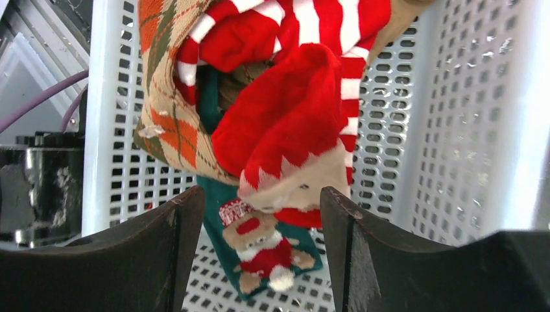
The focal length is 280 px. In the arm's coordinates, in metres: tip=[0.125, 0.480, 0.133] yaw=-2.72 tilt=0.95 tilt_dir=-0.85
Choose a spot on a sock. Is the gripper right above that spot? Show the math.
Sock: pixel (266, 249)
Where the gripper would land: (274, 188)
Gap right in the image ~ -0.034 m
Gap up in the image ~ -0.058 m
Image right, in the arm's axes = (cos(yaw), sin(yaw)) = (cos(-2.72), sin(-2.72)) = (-0.912, -0.409)
Image up, in the arm's axes = (-sin(yaw), cos(yaw)) = (0.409, -0.912)
Move = gap right * image right + gap up * image up = -0.034 * (-0.912, -0.409) + (-0.058) * (0.409, -0.912) = (0.007, 0.067) m
Target = tip + move = (0.125, 0.480) + (0.007, 0.067) = (0.132, 0.547) m
Length of the move = sqrt(0.007**2 + 0.067**2) = 0.067 m
Lined up (within 0.02 m)? 0.067 >= 0.02, so no
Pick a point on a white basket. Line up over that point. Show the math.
White basket: pixel (449, 159)
Where the gripper would land: (274, 188)
Gap right in the image ~ 0.097 m
Gap up in the image ~ 0.017 m
Image right, in the arm's axes = (cos(yaw), sin(yaw)) = (cos(-2.72), sin(-2.72)) = (-0.912, -0.409)
Image up, in the arm's axes = (-sin(yaw), cos(yaw)) = (0.409, -0.912)
Move = gap right * image right + gap up * image up = 0.097 * (-0.912, -0.409) + 0.017 * (0.409, -0.912) = (-0.082, -0.055) m
Target = tip + move = (0.125, 0.480) + (-0.082, -0.055) = (0.043, 0.425) m
Length of the move = sqrt((-0.082)**2 + (-0.055)**2) = 0.099 m
Lined up before the move (within 0.02 m)? 0.099 >= 0.02, so no
